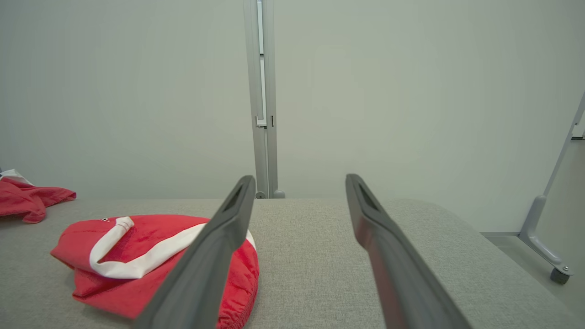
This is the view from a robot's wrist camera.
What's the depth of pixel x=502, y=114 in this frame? Pixel x=502, y=114 sits about 68.6 cm away.
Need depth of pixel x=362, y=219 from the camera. The camera is 8.3 cm from pixel x=362, y=219.
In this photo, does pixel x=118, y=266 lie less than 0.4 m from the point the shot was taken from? yes
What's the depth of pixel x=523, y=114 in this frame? Roughly 68.3 cm from the viewpoint.
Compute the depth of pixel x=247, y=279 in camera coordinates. Pixel x=247, y=279 sits about 24.1 cm away.
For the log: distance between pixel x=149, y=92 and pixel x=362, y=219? About 79.3 cm.
